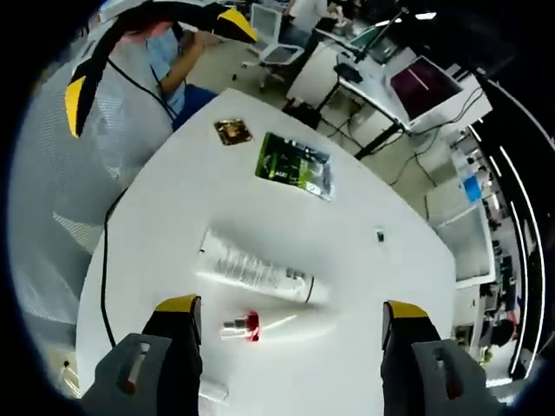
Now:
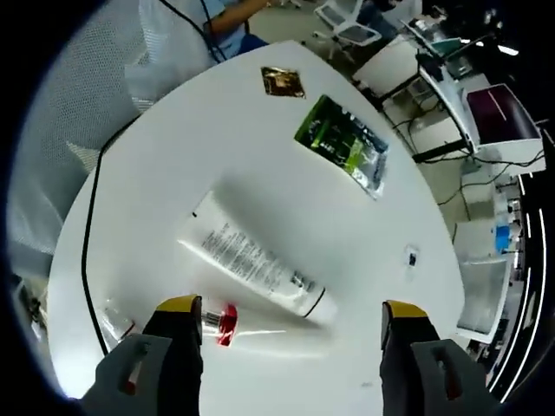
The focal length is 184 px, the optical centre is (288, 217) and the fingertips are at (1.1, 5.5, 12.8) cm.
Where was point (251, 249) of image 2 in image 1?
[251, 262]
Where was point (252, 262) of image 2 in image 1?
[255, 271]
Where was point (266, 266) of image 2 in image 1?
[266, 271]
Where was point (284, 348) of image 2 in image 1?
[298, 333]
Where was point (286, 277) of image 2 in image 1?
[282, 275]
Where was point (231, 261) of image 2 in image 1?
[239, 275]
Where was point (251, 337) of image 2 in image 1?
[272, 330]
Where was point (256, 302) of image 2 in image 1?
[268, 302]
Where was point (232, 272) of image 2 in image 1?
[243, 283]
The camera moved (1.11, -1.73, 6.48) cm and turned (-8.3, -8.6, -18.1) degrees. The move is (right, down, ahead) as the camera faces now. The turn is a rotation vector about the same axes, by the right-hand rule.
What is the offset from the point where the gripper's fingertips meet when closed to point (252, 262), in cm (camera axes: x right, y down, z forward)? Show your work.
Match in image 1: (255, 271)
Lens distortion: small
Corrected for the turn = (255, 271) rotated by (8.3, 8.6, 18.1) degrees = (273, 235)
Shift in y = 235 - 262 = -27 px
Pixels from centre = 235 - 217 = 18 px
Depth = (focal length * move down - pixels from centre * move ahead) / shift = (184 * (-1.73) - 18 * 6.48) / (-27) = (-318.32 - 116.64) / (-27) = -434.96 / (-27) = 16.1 cm
Right of the camera: about -3.3 cm
Down from the camera: about 4.0 cm
Offset = (right, down, depth) - fingertips = (-3.3, 4.0, 16.1) - (1.1, 5.5, 12.8) = (-4.4, -1.5, 3.3) cm
Between the fingers? no
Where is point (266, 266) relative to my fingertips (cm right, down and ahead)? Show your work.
Match in image 1: (266, 271)
Lens distortion: small
Corrected for the turn = (266, 271) rotated by (8.3, 8.6, 18.1) degrees = (283, 238)
Shift in y = 238 - 266 = -28 px
Pixels from centre = 238 - 217 = 21 px
Depth = (focal length * move down - pixels from centre * move ahead) / shift = (184 * (-1.73) - 21 * 6.48) / (-28) = (-318.32 - 136.08) / (-28) = -454.4 / (-28) = 16.2 cm
Right of the camera = (x - centre x) * depth / focal length = (266 - 288) * 16.2 / 184 = -1.9 cm
Down from the camera = (y - centre y) * depth / focal length = (266 - 217) * 16.2 / 184 = 4.3 cm
Offset = (right, down, depth) - fingertips = (-1.9, 4.3, 16.2) - (1.1, 5.5, 12.8) = (-3.0, -1.2, 3.4) cm
Between the fingers? no
